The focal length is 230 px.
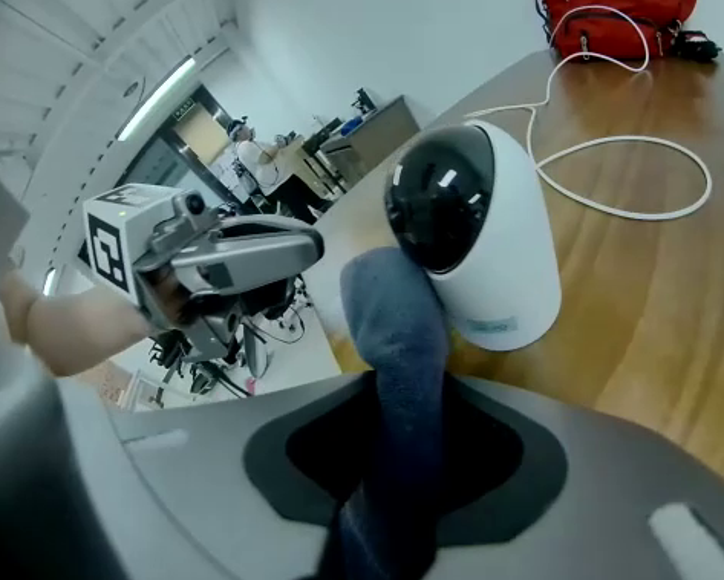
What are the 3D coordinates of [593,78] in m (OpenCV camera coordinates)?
(0.364, -0.349, 0.165)

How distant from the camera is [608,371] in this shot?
7.5cm

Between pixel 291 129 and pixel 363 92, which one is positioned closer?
pixel 363 92

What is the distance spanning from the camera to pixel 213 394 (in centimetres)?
224.7

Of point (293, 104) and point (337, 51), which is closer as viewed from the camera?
point (337, 51)

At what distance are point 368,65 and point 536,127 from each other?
1.550 metres

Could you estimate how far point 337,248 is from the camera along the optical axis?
1.138 ft

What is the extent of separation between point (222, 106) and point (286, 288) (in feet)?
13.147

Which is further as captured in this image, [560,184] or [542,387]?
[560,184]

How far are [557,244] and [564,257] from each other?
0.045 ft

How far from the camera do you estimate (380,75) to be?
112.3 cm

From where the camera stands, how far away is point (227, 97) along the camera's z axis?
8.275 ft

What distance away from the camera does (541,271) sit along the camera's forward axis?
85 mm

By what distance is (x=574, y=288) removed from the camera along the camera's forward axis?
0.105 m

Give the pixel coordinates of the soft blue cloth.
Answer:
[397,335]

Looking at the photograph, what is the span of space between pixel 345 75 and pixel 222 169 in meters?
2.608

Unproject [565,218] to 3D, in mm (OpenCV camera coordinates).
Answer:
(153, -53, 128)

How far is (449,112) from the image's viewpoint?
0.421m
